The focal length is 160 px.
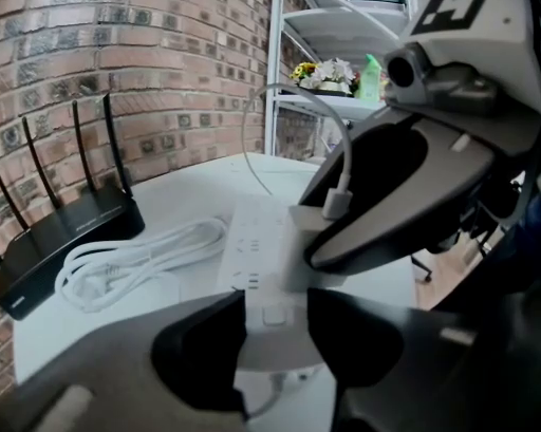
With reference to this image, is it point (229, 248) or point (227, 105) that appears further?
point (227, 105)

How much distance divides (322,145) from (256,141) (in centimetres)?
108.8

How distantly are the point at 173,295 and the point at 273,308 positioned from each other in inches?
3.74

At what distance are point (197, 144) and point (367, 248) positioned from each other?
558mm

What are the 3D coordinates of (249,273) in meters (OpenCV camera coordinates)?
(-0.017, 0.049, 0.130)

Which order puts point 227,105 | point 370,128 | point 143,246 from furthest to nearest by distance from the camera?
1. point 227,105
2. point 143,246
3. point 370,128

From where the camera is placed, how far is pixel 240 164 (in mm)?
509

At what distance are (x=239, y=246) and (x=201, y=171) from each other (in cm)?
36.7

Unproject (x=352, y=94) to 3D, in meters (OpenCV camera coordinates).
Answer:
(0.418, -0.616, 0.635)

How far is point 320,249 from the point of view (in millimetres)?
95

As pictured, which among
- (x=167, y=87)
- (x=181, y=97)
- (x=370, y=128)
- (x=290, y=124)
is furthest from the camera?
(x=290, y=124)

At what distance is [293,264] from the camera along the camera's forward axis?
114 mm

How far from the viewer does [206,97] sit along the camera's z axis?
0.43 m

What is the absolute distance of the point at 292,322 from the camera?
0.321 ft

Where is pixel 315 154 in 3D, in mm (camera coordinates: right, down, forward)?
(467, -636, 1552)

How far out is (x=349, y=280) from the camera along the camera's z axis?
155 mm

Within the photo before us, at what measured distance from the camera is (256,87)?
58.1 centimetres

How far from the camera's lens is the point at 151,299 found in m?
0.12

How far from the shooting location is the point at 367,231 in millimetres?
71

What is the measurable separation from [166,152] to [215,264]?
0.41 meters

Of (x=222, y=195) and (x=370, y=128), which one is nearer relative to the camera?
(x=370, y=128)

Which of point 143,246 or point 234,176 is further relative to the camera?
point 234,176

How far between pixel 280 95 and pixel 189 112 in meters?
0.43
